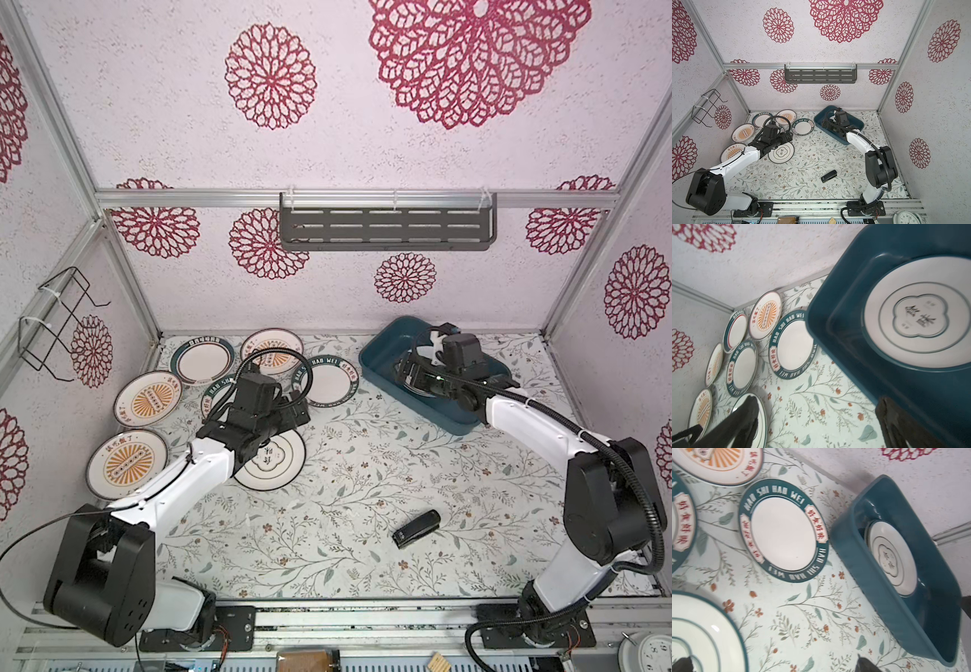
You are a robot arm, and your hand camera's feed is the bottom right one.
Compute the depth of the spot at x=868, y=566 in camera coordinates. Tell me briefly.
Maybe 340 millimetres.
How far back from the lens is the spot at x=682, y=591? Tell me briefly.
Close to 161 millimetres.
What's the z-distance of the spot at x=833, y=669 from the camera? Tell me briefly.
Close to 292 millimetres.
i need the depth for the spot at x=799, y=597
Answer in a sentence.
Its depth is about 290 millimetres.
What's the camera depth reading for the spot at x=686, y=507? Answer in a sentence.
Its depth is about 192 millimetres.
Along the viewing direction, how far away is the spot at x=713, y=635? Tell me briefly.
Roughly 183 millimetres from the viewpoint.
